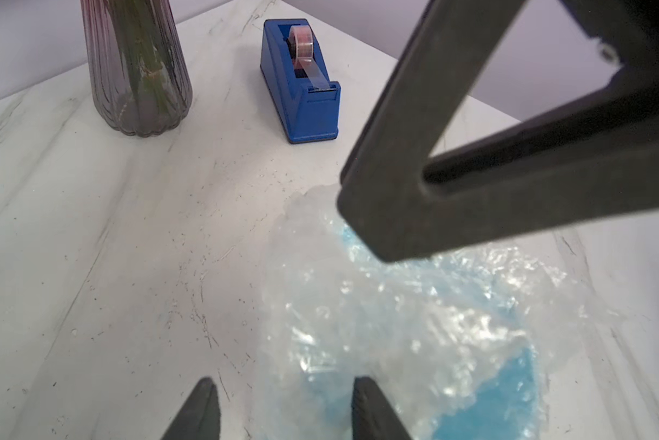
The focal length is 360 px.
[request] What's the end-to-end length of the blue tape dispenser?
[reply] 158 millimetres
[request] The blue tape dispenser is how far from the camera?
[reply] 384 millimetres
